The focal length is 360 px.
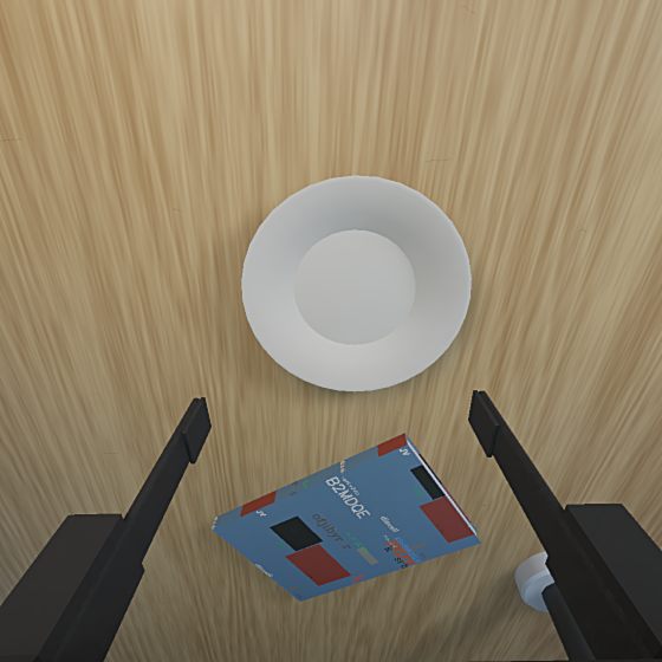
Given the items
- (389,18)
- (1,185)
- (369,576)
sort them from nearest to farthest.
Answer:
1. (389,18)
2. (1,185)
3. (369,576)

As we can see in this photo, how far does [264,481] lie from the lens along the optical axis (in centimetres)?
36.1

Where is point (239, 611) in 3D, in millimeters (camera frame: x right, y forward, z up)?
(-123, 477, -376)

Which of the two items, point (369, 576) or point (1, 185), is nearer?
point (1, 185)

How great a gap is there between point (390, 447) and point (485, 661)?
0.44 metres

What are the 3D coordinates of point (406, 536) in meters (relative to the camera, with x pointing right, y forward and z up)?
(0.077, 0.368, -0.212)

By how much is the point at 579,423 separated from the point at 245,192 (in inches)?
13.03

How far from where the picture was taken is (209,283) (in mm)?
266

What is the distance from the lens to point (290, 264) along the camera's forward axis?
250 mm

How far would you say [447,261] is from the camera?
0.775 feet

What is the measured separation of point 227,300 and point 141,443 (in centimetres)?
18.4

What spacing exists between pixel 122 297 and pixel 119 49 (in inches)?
6.23

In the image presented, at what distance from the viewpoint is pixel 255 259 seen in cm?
23.9

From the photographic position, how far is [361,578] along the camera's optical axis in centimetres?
40.6

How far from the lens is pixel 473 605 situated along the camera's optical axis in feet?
1.46

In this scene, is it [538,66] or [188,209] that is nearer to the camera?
[538,66]

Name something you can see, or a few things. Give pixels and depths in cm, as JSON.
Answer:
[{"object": "book", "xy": [350, 521], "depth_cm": 36.2}, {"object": "plate", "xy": [356, 283], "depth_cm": 25.7}]

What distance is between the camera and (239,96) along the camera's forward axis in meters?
0.21
